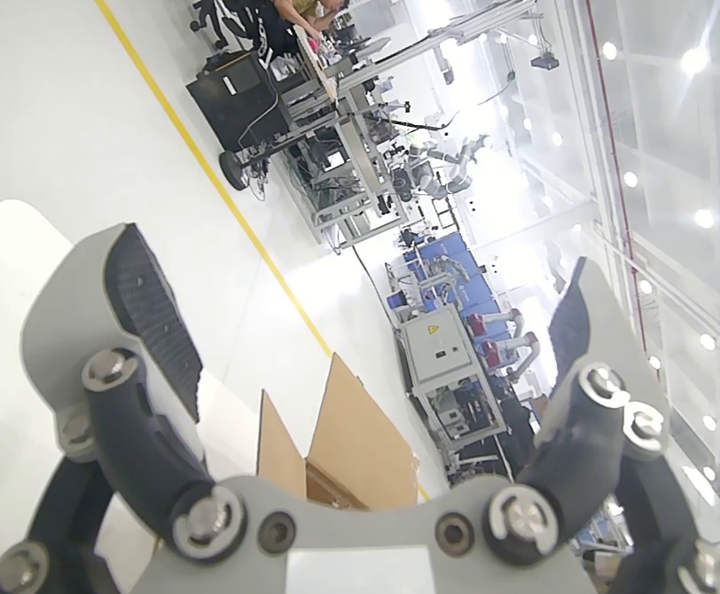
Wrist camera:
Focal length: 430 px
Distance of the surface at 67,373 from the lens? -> That's 10 centimetres.
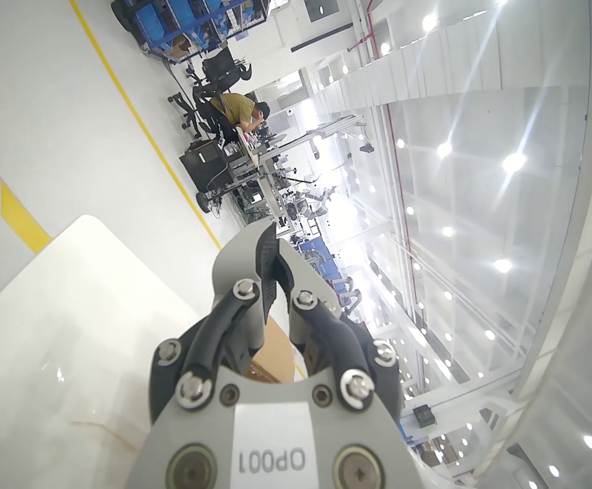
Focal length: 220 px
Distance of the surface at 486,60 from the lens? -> That's 237 centimetres.
